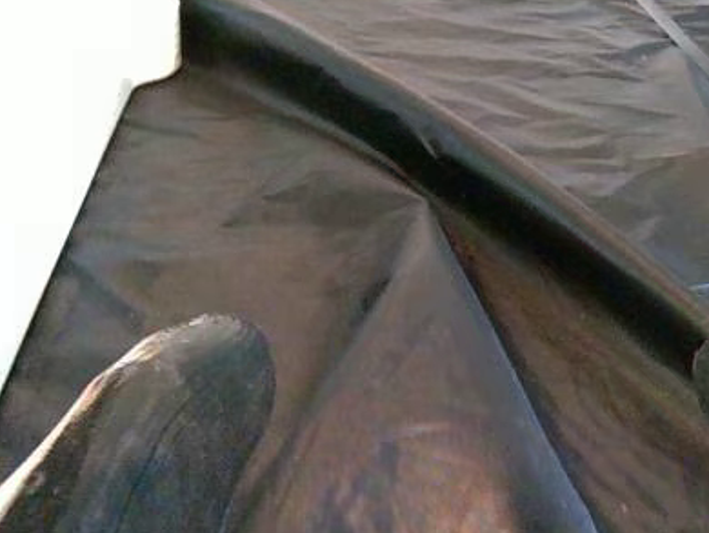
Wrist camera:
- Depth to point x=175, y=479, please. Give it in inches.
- 2.8 in
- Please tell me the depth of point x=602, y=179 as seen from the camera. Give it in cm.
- 31.1 cm
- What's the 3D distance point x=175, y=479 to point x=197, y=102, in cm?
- 29.8 cm
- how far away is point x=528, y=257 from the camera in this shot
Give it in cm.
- 26.7 cm
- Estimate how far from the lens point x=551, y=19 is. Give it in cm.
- 48.1 cm
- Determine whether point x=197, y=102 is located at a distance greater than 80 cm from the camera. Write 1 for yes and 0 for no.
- 0
